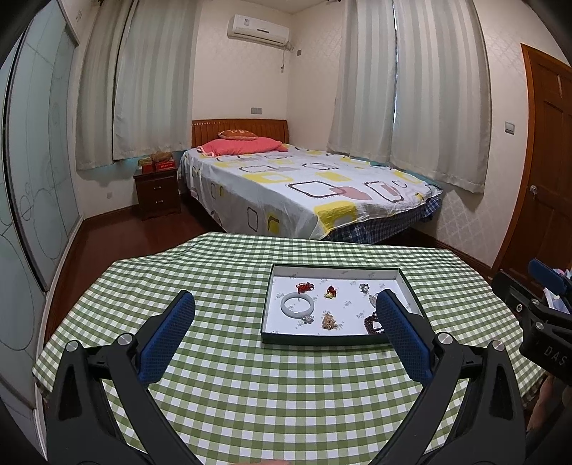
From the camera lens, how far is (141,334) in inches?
2.75

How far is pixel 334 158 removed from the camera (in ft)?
6.76

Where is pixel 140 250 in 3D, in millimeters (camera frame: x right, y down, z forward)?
(-1168, 153, 1485)

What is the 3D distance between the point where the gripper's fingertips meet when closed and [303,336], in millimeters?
253

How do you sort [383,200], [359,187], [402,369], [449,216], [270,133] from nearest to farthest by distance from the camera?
[402,369]
[383,200]
[359,187]
[449,216]
[270,133]

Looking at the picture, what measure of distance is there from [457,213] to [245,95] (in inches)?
107.80

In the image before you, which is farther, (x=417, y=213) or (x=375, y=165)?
(x=375, y=165)

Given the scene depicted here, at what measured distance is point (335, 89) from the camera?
212.7 cm

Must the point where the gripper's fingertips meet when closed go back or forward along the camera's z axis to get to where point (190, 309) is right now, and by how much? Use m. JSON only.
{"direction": "back", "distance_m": 0.027}

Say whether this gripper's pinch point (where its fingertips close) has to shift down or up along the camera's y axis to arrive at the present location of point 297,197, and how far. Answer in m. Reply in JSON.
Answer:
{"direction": "up", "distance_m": 0.166}

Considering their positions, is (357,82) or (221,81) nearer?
(357,82)

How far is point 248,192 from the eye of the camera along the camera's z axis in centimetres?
107.8

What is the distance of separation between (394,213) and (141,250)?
1.80 metres

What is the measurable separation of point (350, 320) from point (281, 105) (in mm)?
3116

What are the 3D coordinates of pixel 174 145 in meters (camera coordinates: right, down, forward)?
(-1.228, -0.944, 2.069)

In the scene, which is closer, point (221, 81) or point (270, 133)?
point (221, 81)

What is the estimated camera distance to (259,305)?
44.6 centimetres

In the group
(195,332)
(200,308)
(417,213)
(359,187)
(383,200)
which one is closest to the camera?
(195,332)

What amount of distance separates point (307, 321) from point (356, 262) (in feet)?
0.96

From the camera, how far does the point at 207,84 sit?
209.3 centimetres

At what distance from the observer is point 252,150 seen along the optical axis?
215.8cm

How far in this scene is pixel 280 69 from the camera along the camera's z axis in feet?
8.31

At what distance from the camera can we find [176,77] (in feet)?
5.67

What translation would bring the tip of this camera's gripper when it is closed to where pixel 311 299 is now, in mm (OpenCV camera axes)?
(54, 113, 329)

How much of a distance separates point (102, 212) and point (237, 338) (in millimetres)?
2560

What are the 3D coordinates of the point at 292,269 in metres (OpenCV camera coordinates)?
(0.016, 0.093, 0.530)

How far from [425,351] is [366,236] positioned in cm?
92.8
